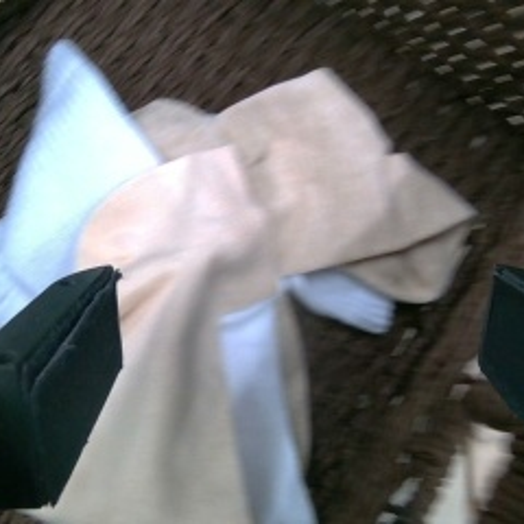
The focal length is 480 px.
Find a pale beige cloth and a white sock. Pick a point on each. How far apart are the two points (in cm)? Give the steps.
Pale beige cloth: at (282, 197), depth ~ 20.2 cm
White sock: at (332, 293), depth ~ 20.2 cm
Gap across the image ~ 4.6 cm
Depth gap = 20.2 - 20.2 = 0.0 cm
Straight-line distance = sqrt(gap across the image**2 + depth gap**2) = sqrt(4.6**2 + 0.0**2) = 4.6 cm
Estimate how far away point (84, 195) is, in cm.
17.5
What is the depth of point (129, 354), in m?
0.147
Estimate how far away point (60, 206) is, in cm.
17.4
